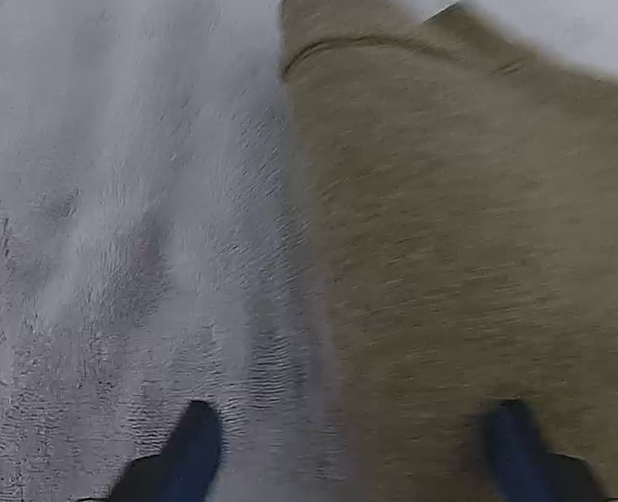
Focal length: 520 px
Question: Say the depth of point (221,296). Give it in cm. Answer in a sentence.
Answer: The camera sees point (221,296) at a depth of 19.0 cm.

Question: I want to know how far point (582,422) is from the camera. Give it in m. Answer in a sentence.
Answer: The z-distance from the camera to point (582,422) is 0.123 m.

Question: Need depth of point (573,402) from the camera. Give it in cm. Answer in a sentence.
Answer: The estimated depth of point (573,402) from the camera is 12.4 cm.

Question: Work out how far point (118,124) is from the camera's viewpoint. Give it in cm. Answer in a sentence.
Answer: The z-distance from the camera to point (118,124) is 19.7 cm.

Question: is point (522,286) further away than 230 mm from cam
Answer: no

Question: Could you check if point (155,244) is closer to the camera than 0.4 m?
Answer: yes

